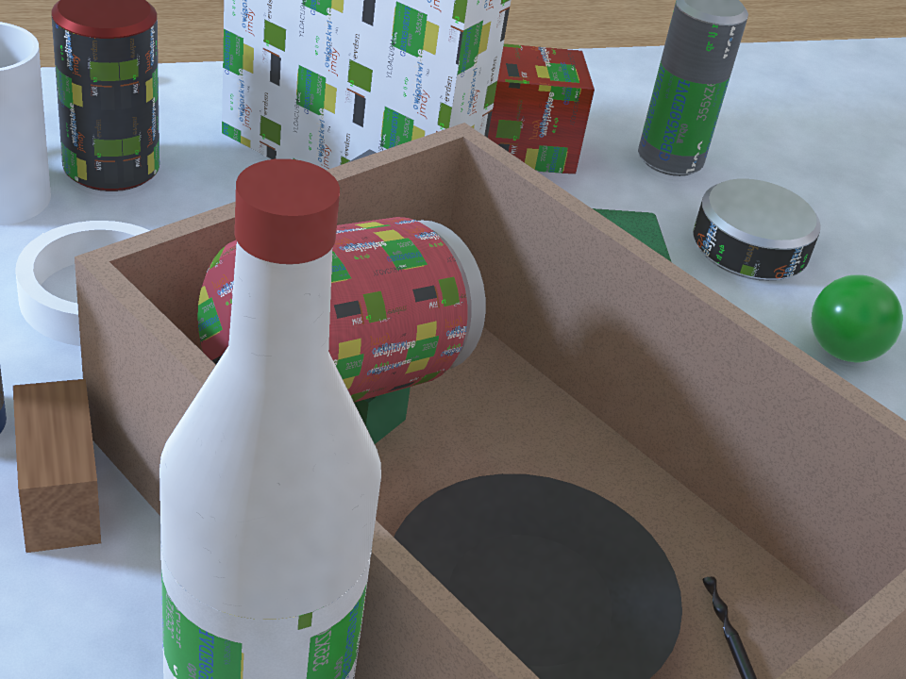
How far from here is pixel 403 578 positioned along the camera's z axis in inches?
19.65

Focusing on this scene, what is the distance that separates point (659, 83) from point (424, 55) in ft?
0.759

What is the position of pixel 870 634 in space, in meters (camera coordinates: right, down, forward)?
(0.165, 0.117, 0.508)

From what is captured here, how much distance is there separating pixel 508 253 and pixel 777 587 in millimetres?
247

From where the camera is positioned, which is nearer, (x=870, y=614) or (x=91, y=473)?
(x=870, y=614)

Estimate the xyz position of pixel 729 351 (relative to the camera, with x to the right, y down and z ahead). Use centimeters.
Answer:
(14.3, 0.6, 66.5)

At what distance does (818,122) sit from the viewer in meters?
1.097

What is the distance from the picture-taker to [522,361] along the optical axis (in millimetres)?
794

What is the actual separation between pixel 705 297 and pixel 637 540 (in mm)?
132

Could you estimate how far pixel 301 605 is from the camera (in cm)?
43.9

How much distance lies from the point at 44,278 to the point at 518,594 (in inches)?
14.35

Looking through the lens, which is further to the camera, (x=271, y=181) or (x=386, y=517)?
(x=386, y=517)

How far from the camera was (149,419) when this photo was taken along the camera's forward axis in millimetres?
629

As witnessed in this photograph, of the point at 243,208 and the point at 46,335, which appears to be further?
the point at 46,335

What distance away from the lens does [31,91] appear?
0.797 meters

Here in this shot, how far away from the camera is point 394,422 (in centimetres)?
72.9

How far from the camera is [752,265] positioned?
889mm
